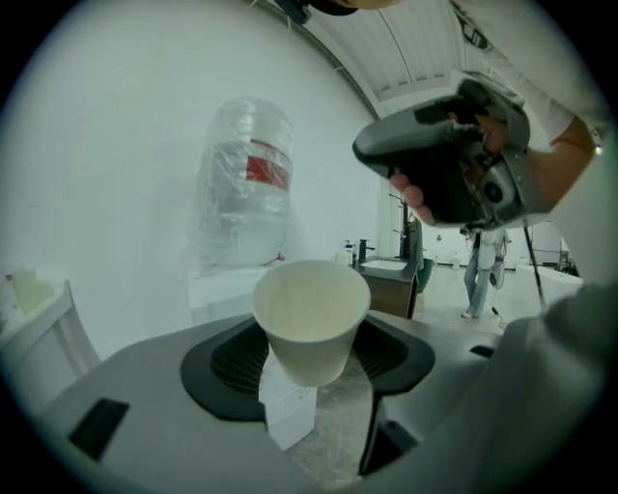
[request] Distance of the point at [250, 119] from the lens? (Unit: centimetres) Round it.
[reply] 25 centimetres.
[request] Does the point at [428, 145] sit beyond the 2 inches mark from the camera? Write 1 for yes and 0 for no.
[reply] 1
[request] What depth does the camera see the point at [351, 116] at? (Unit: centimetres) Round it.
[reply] 111 centimetres.
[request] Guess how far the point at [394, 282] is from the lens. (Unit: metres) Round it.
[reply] 0.66 metres.
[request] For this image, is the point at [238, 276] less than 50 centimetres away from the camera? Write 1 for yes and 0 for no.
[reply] 1
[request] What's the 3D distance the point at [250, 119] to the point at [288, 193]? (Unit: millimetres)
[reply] 201 millimetres.
